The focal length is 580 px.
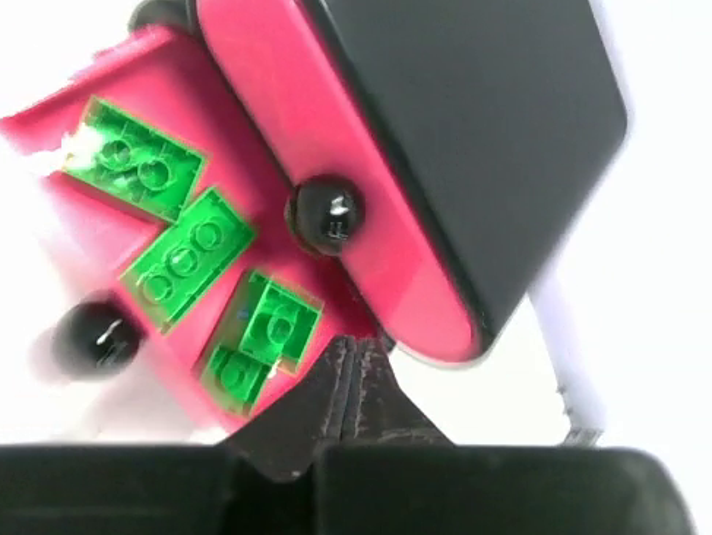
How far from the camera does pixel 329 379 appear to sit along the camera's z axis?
4.37 inches

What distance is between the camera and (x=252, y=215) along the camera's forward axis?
27.7cm

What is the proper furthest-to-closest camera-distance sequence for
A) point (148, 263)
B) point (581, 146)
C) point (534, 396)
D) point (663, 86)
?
point (534, 396) → point (663, 86) → point (581, 146) → point (148, 263)

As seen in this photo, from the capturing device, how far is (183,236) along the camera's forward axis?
0.256 m

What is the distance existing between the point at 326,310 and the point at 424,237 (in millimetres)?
98

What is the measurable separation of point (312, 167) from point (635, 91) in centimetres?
38.3

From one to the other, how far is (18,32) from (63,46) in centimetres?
2.0

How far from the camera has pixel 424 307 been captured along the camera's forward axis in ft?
0.803

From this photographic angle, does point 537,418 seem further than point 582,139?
Yes

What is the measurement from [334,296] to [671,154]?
361mm

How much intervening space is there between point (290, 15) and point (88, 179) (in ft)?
0.333

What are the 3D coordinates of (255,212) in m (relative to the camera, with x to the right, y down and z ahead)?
(-0.048, -0.026, 0.278)

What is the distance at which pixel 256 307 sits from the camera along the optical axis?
0.867 ft

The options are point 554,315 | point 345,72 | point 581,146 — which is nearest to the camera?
point 345,72

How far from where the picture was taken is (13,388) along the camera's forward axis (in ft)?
0.911

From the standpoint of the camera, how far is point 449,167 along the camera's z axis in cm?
21.6

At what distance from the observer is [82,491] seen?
3.2cm

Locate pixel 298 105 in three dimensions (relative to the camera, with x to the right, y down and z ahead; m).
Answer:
(-0.021, -0.059, 0.212)

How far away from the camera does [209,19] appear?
0.212m

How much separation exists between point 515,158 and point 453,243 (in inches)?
2.23

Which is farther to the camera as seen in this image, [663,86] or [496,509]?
[663,86]

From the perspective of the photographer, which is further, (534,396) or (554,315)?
(554,315)

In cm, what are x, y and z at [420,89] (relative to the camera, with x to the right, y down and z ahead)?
(2.3, -6.4, 20.8)
